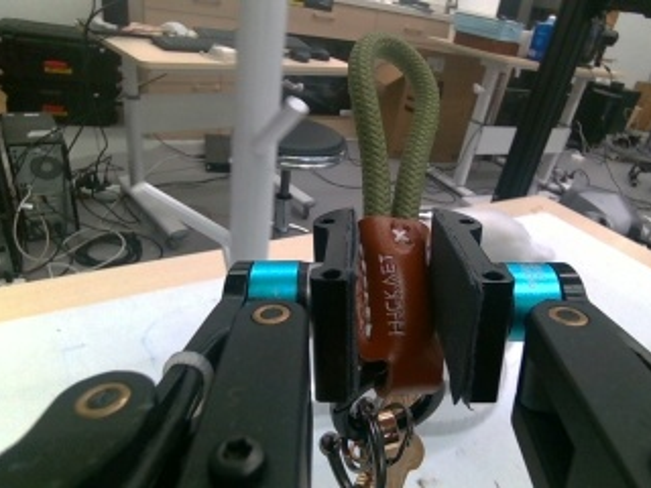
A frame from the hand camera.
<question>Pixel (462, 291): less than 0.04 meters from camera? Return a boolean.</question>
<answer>false</answer>
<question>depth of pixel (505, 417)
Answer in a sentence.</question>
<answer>The depth of pixel (505, 417) is 0.32 meters.</answer>
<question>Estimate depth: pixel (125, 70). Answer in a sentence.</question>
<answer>Along the camera's viewing axis, pixel (125, 70) is 1.61 meters out.</answer>
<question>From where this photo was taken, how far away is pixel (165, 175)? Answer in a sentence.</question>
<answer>Measured from the camera, pixel (165, 175) is 2.18 meters away.</answer>
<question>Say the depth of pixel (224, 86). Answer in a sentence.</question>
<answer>Pixel (224, 86) sits 1.92 meters from the camera.</answer>
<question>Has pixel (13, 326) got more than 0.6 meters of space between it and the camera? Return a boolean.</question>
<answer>false</answer>
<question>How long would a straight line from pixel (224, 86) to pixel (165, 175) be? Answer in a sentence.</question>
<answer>Pixel (224, 86) and pixel (165, 175) are 0.55 meters apart.</answer>
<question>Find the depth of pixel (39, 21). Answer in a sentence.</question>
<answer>From the lens, pixel (39, 21) is about 2.54 meters away.</answer>
